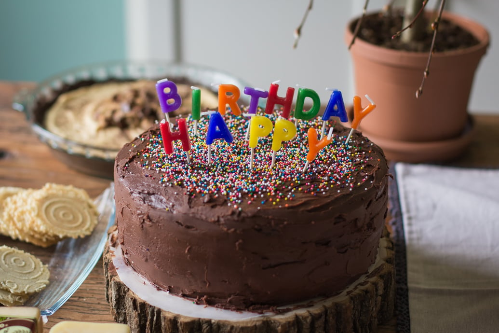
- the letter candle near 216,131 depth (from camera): 72 cm
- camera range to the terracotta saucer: 94 cm
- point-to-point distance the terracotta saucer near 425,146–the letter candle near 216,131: 31 cm
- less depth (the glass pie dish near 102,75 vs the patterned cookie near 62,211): the patterned cookie
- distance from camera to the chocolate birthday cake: 67 cm
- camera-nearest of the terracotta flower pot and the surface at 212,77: the terracotta flower pot
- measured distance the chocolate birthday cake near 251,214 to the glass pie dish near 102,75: 49 cm
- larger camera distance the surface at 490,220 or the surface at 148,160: the surface at 490,220
